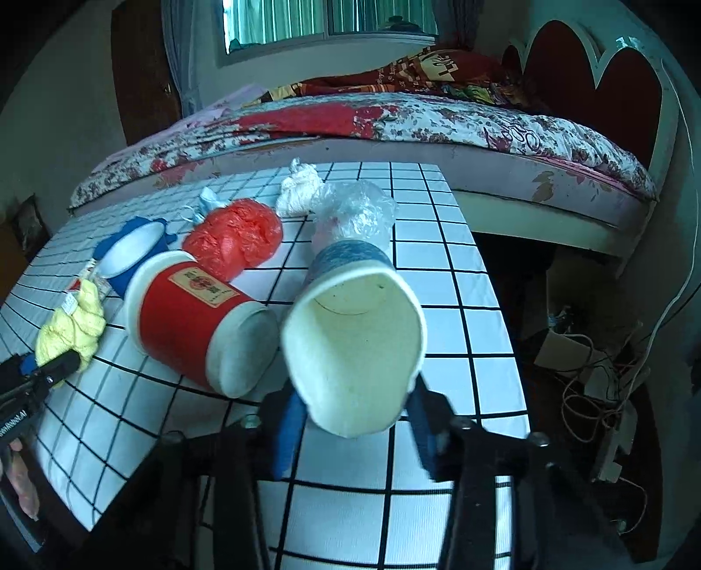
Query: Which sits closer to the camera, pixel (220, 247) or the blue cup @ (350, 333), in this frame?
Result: blue cup @ (350, 333)
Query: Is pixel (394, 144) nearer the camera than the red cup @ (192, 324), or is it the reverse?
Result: red cup @ (192, 324)
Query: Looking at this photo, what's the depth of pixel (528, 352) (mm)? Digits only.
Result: 603
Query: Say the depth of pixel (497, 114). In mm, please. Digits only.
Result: 410
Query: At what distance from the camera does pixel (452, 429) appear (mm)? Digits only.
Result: 73
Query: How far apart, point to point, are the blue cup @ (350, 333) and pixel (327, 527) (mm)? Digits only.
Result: 92
